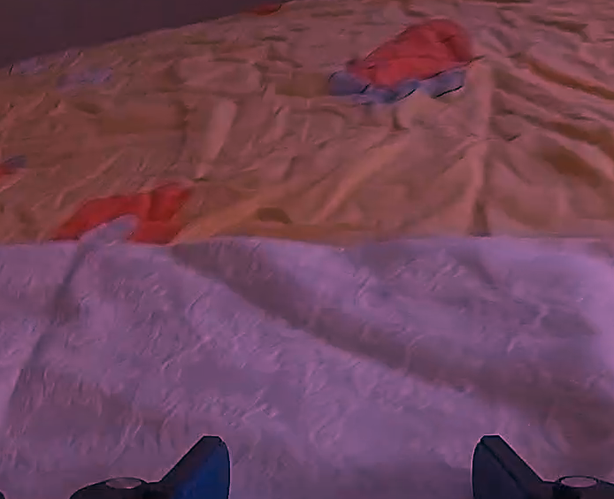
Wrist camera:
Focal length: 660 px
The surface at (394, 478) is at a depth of 160 mm.
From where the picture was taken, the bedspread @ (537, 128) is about 338 mm away.
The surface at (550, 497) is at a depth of 91 mm.
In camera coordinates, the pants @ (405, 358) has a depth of 198 mm.
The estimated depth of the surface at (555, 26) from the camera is 506 mm.
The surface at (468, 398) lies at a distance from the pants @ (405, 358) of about 26 mm.
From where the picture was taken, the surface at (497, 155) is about 316 mm away.
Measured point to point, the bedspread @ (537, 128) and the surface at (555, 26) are 224 mm apart.
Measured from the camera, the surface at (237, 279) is 249 mm away.
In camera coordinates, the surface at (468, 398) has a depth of 178 mm.
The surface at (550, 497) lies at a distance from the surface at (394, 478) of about 74 mm.
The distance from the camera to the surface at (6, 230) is 364 mm.
